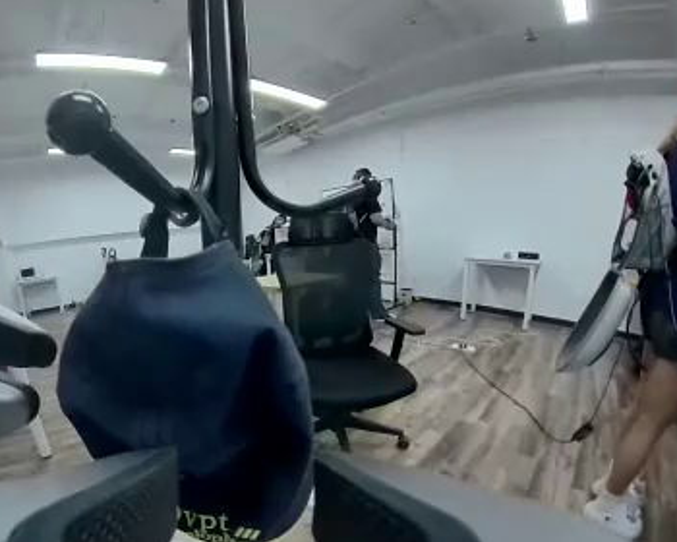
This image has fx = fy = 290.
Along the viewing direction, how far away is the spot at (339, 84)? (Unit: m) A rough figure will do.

4.5

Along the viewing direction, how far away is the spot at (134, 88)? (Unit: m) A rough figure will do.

3.3

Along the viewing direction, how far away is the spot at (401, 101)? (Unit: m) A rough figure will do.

4.2

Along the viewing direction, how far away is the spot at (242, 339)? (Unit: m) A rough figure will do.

0.1

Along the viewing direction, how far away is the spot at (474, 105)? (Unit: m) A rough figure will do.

3.8

